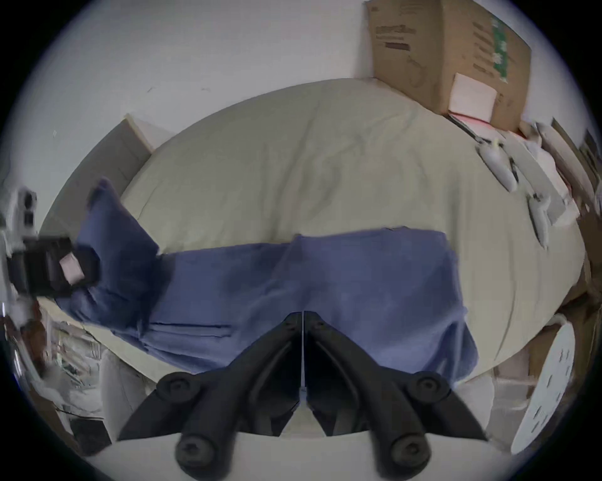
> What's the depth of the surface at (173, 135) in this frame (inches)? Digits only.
33.7
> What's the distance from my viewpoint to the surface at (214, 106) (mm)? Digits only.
766
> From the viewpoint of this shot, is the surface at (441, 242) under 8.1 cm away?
Nope.
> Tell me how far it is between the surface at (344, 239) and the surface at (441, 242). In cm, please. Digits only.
11.9
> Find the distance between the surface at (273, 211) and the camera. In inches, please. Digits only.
9.9
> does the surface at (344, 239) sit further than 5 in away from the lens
Yep.
